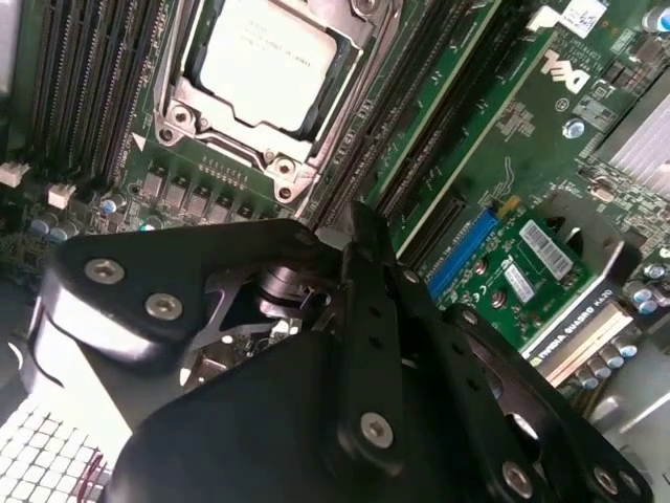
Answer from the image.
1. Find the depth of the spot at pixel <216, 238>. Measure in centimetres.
9.8
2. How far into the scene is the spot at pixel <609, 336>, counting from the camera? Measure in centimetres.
20.3
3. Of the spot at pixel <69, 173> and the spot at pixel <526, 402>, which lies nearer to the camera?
spot at pixel <526, 402>
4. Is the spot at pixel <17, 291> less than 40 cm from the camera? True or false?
true
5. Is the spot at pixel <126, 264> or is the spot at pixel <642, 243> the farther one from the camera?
spot at pixel <642, 243>
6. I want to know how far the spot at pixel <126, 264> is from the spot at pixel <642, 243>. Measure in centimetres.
21.8
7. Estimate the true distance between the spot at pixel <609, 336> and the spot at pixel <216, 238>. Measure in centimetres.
20.1
